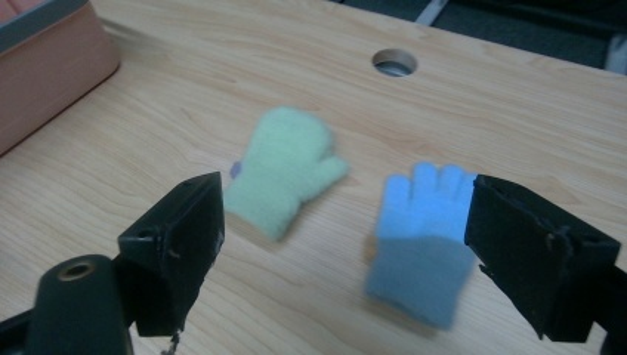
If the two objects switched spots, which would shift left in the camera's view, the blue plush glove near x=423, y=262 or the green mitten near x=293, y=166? the blue plush glove
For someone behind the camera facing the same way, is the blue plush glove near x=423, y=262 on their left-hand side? no
